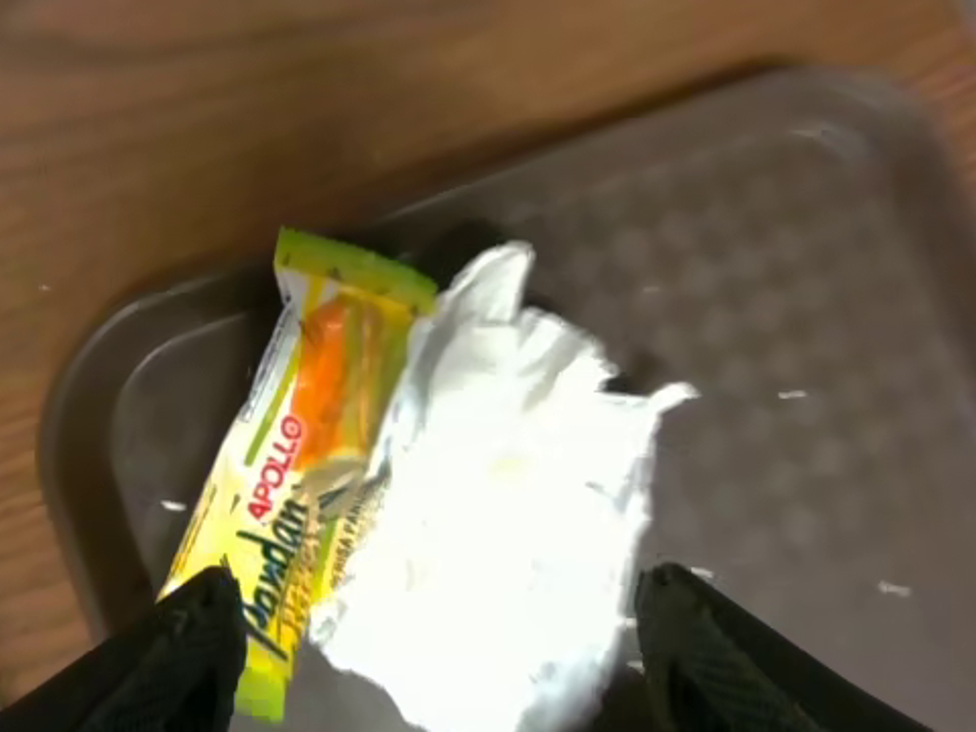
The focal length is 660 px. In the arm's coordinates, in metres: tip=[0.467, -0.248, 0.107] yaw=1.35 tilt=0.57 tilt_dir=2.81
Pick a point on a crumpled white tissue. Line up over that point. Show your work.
Crumpled white tissue: at (493, 509)
Where the gripper would land: (410, 525)
Error right in the image: about 0.024 m
Error up in the image: about 0.003 m
Image right, in the arm's axes = (cos(yaw), sin(yaw)) = (cos(1.35), sin(1.35)) = (0.219, 0.976)
Image up, in the arm's axes = (-sin(yaw), cos(yaw)) = (-0.976, 0.219)
Move = error right * image right + error up * image up = 0.024 * (0.219, 0.976) + 0.003 * (-0.976, 0.219) = (0.002, 0.024) m
Target = tip + move = (0.467, -0.248) + (0.002, 0.024) = (0.469, -0.224) m
Length of the move = sqrt(0.002^2 + 0.024^2) = 0.024 m
Lined up before the move (within 0.02 m)? 0.024 >= 0.02, so no
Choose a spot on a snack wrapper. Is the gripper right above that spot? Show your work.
Snack wrapper: at (299, 458)
Where the gripper would land: (410, 525)
Error right in the image: about -0.033 m
Error up in the image: about 0.018 m
Image right, in the arm's axes = (cos(yaw), sin(yaw)) = (cos(1.35), sin(1.35)) = (0.219, 0.976)
Image up, in the arm's axes = (-sin(yaw), cos(yaw)) = (-0.976, 0.219)
Move = error right * image right + error up * image up = -0.033 * (0.219, 0.976) + 0.018 * (-0.976, 0.219) = (-0.025, -0.028) m
Target = tip + move = (0.467, -0.248) + (-0.025, -0.028) = (0.442, -0.276) m
Length of the move = sqrt((-0.025)^2 + (-0.028)^2) = 0.038 m
Lined up (within 0.02 m)? 0.038 >= 0.02, so no
